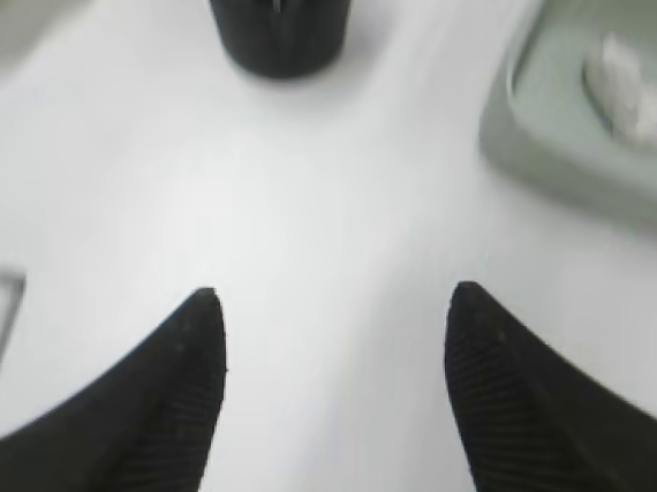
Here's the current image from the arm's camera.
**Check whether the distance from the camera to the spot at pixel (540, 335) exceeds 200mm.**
yes

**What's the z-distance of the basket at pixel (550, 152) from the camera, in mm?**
Close to 254mm.

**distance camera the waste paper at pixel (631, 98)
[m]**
It's about 0.314m away.

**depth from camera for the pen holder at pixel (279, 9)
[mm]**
261mm, roughly.

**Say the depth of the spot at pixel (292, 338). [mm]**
315mm from the camera.

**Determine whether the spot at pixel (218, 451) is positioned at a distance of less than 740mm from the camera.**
yes

